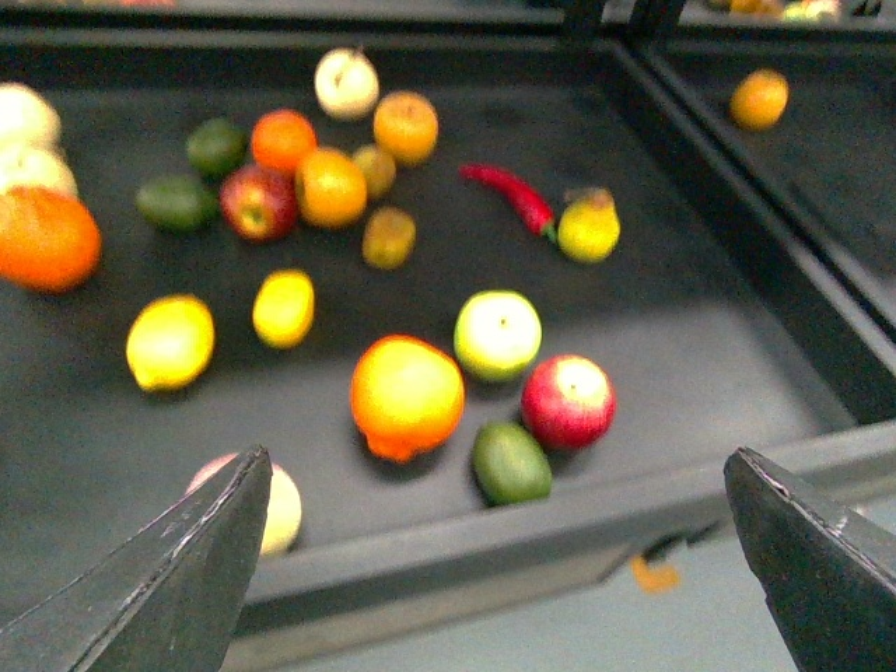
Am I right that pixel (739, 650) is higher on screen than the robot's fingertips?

No.

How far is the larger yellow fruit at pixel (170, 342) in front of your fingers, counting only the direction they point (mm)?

331

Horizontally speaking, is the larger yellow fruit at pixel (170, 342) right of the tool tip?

No.

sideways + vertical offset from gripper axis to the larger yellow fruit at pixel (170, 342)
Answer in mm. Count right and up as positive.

[-245, -166]

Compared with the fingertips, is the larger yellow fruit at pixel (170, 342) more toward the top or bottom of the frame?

Top.

